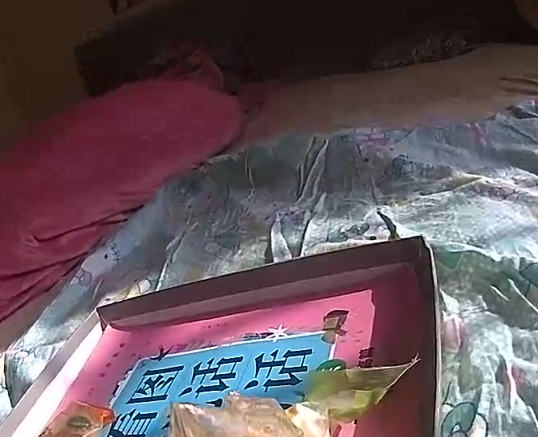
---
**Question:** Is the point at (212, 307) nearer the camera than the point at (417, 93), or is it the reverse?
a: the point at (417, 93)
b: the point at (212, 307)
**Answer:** b

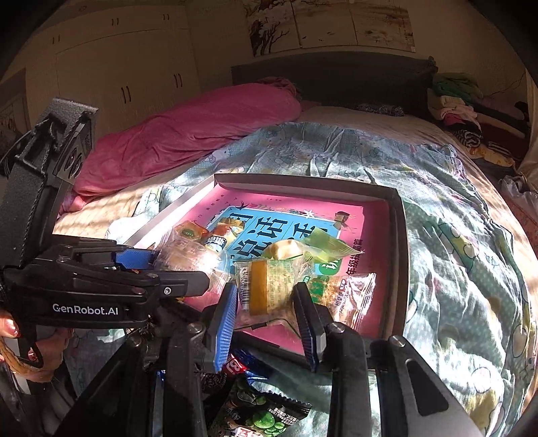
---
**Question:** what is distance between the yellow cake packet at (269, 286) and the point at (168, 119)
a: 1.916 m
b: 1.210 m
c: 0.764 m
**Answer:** c

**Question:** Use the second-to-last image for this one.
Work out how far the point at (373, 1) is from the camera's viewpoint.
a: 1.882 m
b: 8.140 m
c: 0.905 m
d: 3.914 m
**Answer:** a

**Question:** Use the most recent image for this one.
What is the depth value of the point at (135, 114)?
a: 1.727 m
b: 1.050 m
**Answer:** a

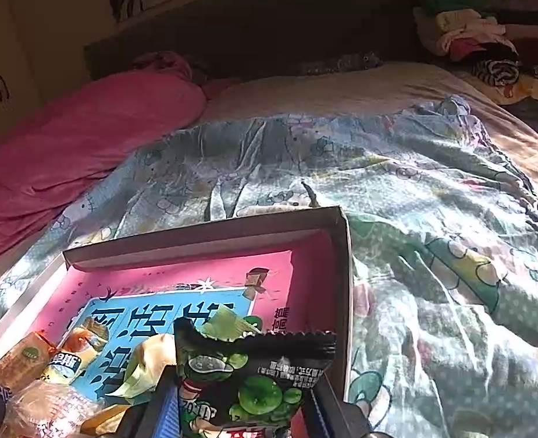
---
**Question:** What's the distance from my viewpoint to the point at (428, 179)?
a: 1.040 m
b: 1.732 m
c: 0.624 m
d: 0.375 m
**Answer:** d

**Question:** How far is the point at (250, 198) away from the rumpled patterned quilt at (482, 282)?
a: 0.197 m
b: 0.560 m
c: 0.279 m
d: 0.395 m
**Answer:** c

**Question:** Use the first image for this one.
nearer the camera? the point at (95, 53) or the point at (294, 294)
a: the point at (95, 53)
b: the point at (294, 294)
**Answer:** b

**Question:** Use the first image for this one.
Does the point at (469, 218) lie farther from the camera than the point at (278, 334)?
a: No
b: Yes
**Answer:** b

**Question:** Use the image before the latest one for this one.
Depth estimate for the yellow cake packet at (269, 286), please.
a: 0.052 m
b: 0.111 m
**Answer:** b

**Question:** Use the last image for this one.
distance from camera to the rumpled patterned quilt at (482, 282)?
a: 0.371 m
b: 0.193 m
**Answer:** b

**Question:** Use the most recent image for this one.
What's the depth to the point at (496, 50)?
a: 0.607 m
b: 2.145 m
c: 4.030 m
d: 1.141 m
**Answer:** d

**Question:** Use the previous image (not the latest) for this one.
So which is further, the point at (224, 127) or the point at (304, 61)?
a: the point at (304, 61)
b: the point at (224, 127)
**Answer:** a

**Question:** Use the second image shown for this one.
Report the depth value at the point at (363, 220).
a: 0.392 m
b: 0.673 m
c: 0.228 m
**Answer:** c

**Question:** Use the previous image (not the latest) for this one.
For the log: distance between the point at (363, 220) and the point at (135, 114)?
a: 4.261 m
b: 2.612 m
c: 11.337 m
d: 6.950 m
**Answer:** b

